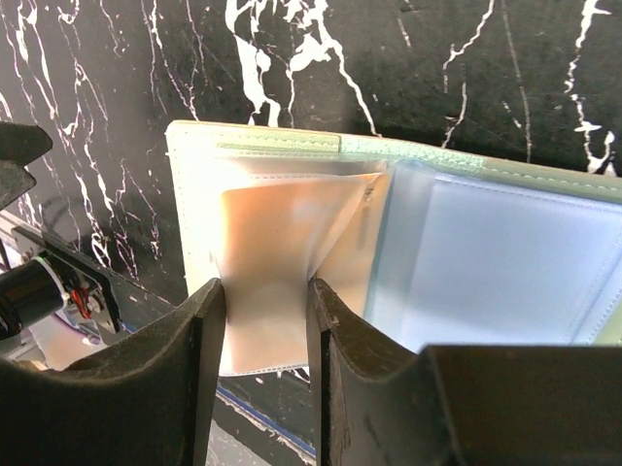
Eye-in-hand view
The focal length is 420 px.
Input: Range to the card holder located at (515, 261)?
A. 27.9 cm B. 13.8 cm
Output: B
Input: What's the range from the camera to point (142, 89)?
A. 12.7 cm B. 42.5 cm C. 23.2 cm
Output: C
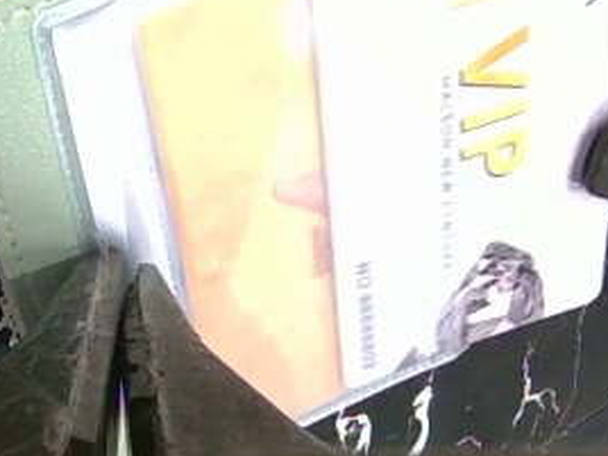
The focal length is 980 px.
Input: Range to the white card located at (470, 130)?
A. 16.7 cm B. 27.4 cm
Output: A
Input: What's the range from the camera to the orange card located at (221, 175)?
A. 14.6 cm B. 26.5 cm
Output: A
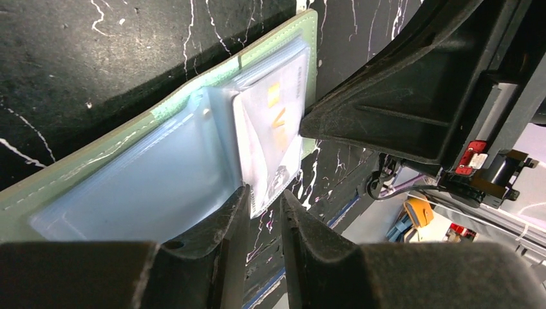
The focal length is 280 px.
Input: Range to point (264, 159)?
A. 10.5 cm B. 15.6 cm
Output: B
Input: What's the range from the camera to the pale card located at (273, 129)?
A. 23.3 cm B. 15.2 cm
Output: B
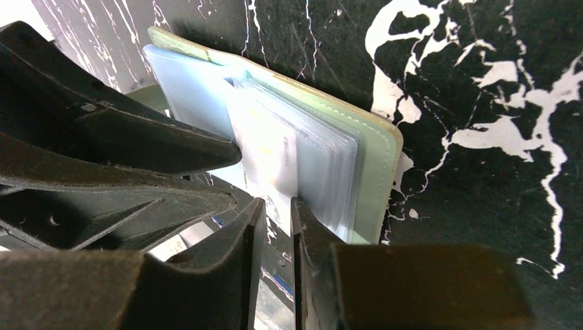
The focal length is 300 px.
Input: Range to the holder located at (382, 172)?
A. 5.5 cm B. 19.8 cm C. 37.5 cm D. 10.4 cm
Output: D
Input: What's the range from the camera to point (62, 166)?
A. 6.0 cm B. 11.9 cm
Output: B
